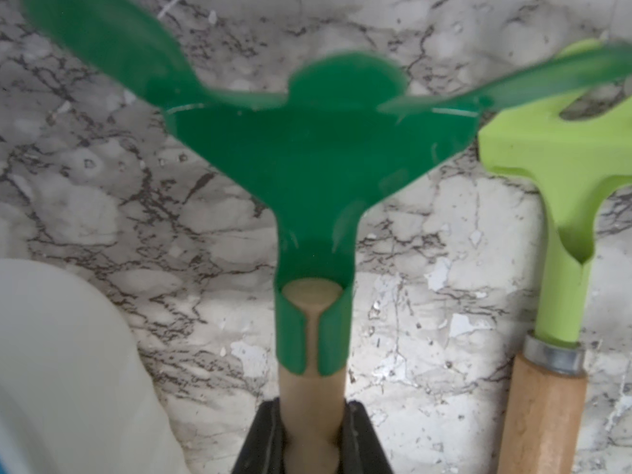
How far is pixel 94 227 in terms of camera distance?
118 mm

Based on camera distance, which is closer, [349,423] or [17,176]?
[349,423]

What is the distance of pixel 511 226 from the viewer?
13.1 centimetres

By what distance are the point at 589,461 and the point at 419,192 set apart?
0.147m

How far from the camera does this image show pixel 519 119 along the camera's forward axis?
0.114 m

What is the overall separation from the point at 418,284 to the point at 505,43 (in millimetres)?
89

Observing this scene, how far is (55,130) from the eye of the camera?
4.37 inches

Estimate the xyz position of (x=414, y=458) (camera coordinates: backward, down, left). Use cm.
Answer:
(-14.8, 9.4, -4.4)

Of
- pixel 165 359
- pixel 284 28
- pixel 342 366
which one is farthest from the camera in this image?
pixel 165 359

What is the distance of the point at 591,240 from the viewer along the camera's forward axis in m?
0.122

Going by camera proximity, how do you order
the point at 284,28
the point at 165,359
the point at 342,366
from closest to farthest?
the point at 342,366, the point at 284,28, the point at 165,359

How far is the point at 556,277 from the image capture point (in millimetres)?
122

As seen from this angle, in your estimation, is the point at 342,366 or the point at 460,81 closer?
the point at 342,366

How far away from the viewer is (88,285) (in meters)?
0.120

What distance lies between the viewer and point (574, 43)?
119 millimetres

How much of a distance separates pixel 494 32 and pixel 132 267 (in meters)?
0.156

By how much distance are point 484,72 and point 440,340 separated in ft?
0.325

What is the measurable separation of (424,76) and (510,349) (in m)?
0.111

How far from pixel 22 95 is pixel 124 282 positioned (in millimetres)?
70

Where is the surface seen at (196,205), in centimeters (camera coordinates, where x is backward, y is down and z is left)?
(-12.0, -1.1, 4.5)

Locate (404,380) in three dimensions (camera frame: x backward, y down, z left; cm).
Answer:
(-13.9, 5.7, -3.8)

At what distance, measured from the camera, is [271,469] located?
7.1cm

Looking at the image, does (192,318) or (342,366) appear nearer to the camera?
(342,366)
